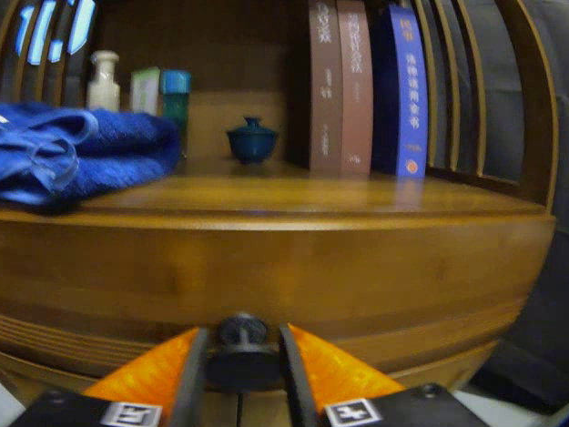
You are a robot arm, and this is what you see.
### Depth estimate for the small white pump bottle at 103,81, please. Reply in plain English.
I'd estimate 11.8in.

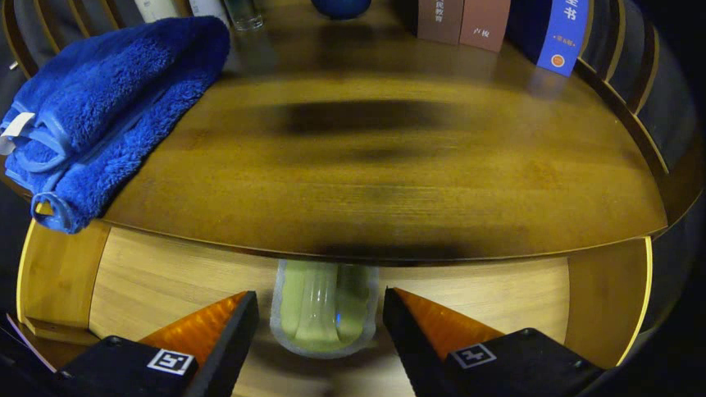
### Depth estimate for the spot at 125,175, please. Reply in plain English.
I'd estimate 4.1in.

